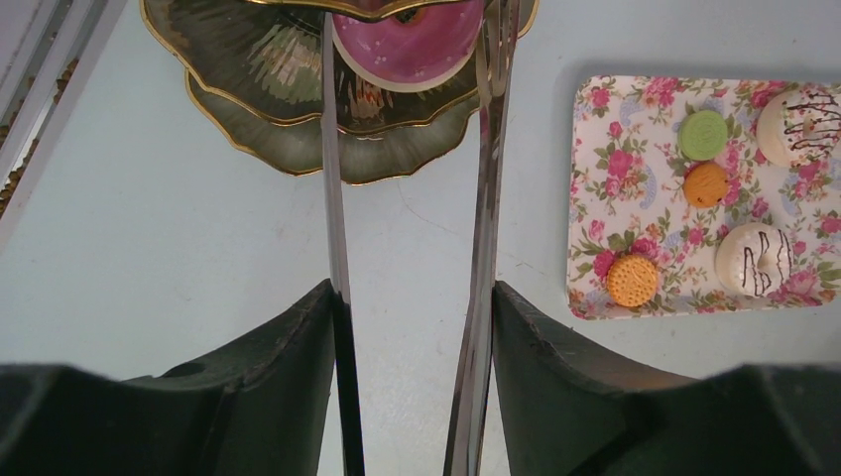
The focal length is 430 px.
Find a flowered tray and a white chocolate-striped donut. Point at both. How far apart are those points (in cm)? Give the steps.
Flowered tray: at (632, 213), depth: about 39.0 cm
White chocolate-striped donut: at (755, 257), depth: about 38.1 cm
Difference in the image plane: about 11.4 cm
Depth difference = 39.0 - 38.1 = 0.9 cm
Total distance = sqrt(difference in the image plane^2 + depth difference^2) = sqrt(11.4^2 + 0.9^2) = 11.4 cm
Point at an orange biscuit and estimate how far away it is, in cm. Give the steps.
Pixel: (632, 275)
Edge pixels: (632, 255), (632, 306)
Span in pixels = 306 - 255 = 51 px
Physical span: about 4.8 cm
Depth = focal length * physical span / span in pixels = 430 * 4.8 / 51 = 40.5 cm
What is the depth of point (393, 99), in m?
0.301
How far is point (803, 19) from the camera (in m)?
0.394
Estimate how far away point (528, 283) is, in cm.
38.7
